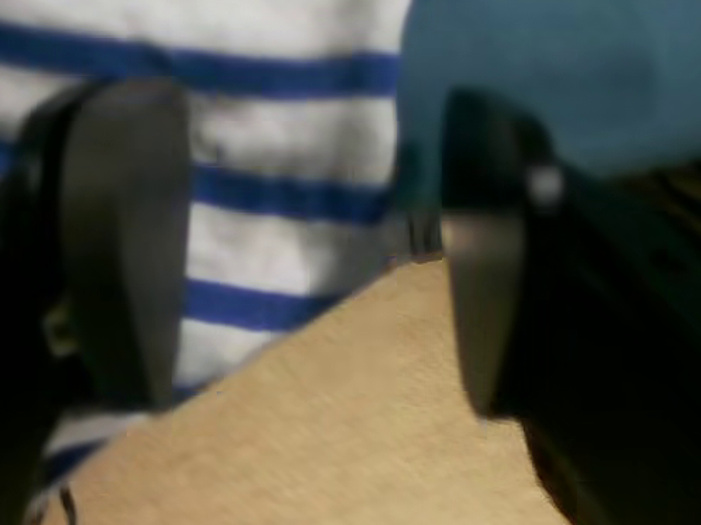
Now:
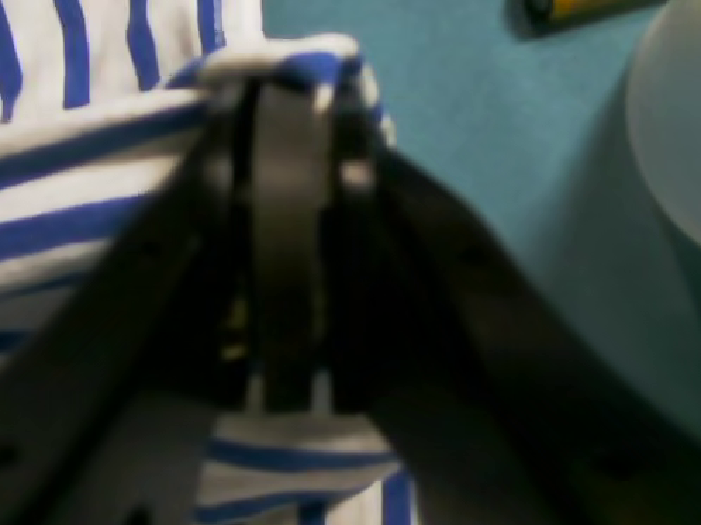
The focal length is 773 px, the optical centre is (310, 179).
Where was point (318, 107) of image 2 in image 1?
moved
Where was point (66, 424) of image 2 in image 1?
on the gripper
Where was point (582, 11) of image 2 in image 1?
out of view
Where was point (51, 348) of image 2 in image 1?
on the gripper
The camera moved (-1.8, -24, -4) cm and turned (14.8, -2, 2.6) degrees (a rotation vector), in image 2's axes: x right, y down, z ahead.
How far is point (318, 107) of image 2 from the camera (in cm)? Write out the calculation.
Match in image 1: it moved, so can't triangulate
Estimated depth ≈ 10.1 cm
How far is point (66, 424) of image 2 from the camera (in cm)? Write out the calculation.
Match in image 1: it moves with the camera, so can't triangulate
Estimated depth ≈ 6.1 cm
